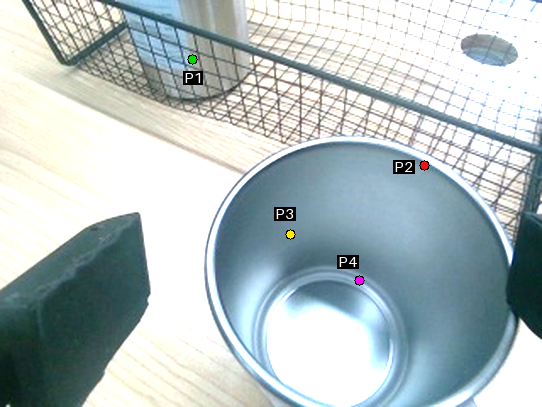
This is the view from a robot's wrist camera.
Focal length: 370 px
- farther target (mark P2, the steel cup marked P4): the steel cup marked P4
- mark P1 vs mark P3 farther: mark P1
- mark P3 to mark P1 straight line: 6 in
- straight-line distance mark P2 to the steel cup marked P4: 3 in
